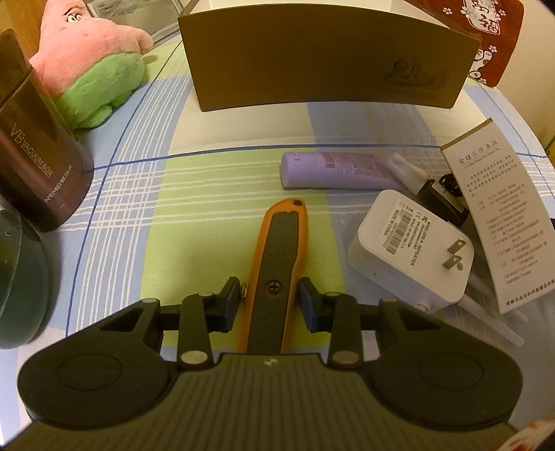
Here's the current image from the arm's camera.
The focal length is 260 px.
how far between the spot at [374, 47] and the spot at [218, 118]
I need it in centimetres.
Answer:
roughly 18.6 centimeters
Not the pixel distance, the real one: how far is the spot at [315, 157] from the spot at [425, 132], in centimetres?
Answer:
roughly 16.3 centimeters
How far is the spot at [183, 98] to the spot at [441, 188], in centimetres?
Answer:
roughly 30.4 centimeters
Looking at this photo, what's the depth of the spot at [315, 157], in centimetres?
Answer:
roughly 19.7 centimeters
Would you say the spot at [183, 98] sits under 66 centimeters away from the camera? (Y/N)
Answer:
Y
Compared with the spot at [441, 188], is the spot at [425, 132] farther from the camera? (Y/N)
Answer:
Y
What distance is the spot at [218, 118] from the camera at, in centimetres?
Answer:
roughly 26.3 centimeters
